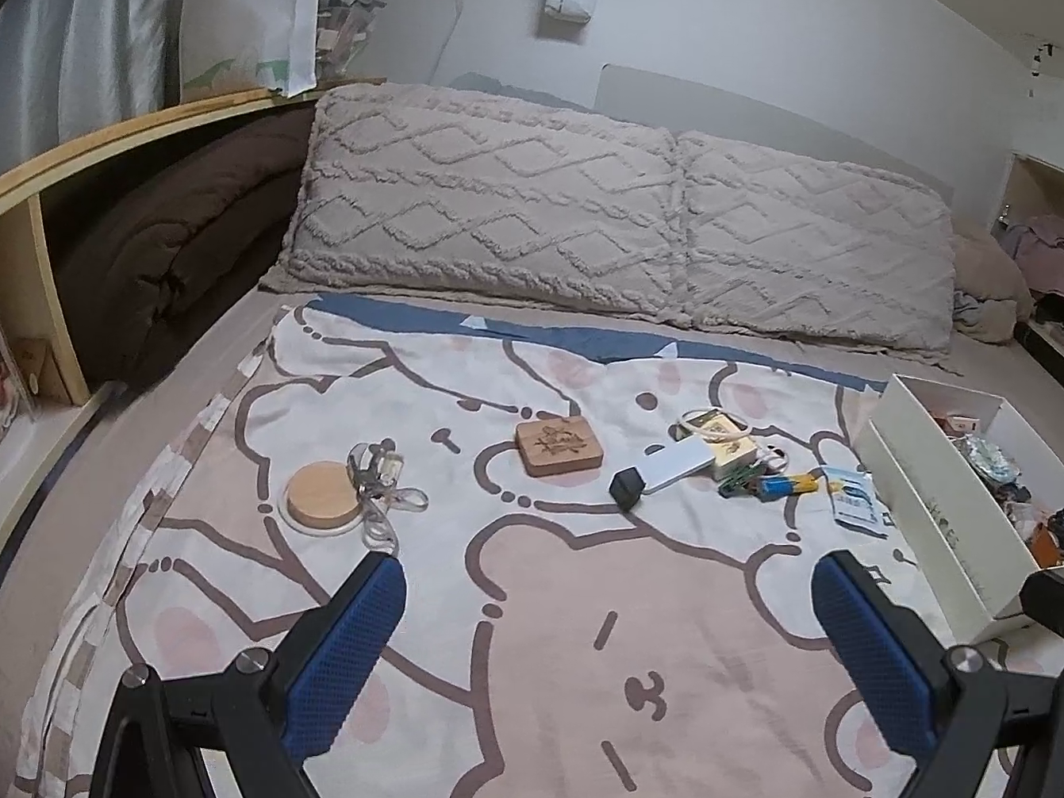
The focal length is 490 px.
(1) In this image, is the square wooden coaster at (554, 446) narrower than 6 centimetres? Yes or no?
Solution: No.
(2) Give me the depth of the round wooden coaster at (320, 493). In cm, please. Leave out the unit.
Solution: 34.6
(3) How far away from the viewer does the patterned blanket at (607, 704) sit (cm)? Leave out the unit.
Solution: 27.8
